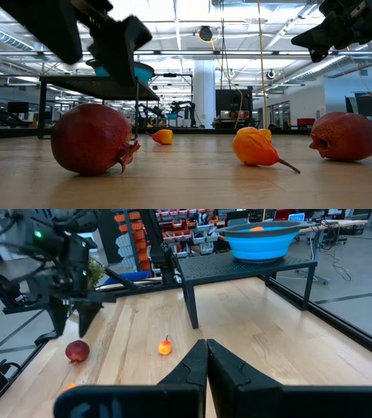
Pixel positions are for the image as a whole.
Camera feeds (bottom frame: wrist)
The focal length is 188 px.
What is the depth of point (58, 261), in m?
0.34
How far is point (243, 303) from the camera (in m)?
0.59
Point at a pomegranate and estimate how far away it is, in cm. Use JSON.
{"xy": [78, 351], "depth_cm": 40.9}
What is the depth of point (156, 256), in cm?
68.4
